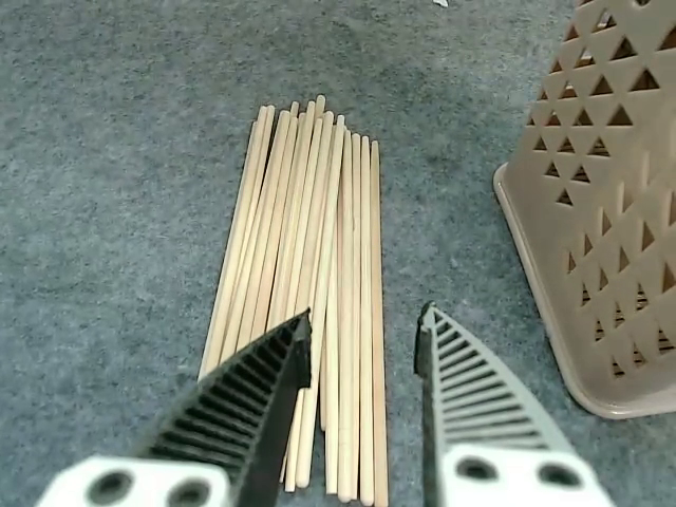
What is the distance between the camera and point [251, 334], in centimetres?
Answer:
21.7cm, roughly.
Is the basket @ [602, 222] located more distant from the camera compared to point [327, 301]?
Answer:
No.
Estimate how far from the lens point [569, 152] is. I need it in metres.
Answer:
Roughly 0.203m.
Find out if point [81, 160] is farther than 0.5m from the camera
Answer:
No.
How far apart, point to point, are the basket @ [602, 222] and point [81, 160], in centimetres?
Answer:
Roughly 27.0cm.
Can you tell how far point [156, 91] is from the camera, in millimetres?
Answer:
Estimated at 307mm.
